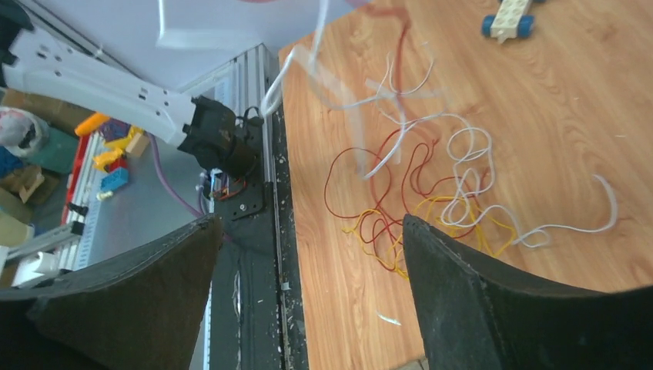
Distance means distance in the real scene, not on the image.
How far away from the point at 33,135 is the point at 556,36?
3.179 metres

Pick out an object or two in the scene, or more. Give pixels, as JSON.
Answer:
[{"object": "cables", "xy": [429, 198]}]

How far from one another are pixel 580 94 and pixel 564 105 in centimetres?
2.1

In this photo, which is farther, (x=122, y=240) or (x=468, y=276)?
(x=122, y=240)

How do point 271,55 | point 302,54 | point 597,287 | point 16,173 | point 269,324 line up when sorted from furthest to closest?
1. point 16,173
2. point 271,55
3. point 302,54
4. point 269,324
5. point 597,287

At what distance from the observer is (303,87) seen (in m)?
0.618

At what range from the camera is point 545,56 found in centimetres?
42.8

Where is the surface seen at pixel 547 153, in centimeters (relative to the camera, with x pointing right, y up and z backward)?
(26.1, 3.4, -38.1)

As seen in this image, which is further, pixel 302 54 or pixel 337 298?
pixel 302 54

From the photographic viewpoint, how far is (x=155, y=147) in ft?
2.380

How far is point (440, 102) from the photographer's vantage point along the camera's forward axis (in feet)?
1.551

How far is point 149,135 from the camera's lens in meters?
0.768

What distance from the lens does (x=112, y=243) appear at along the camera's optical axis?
2.244 feet

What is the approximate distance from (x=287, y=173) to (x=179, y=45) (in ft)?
1.333

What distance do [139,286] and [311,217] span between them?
41.2 centimetres

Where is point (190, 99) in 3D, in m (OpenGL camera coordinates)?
(-0.189, 0.119, -0.469)

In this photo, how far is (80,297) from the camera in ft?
0.208

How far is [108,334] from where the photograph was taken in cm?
7.1
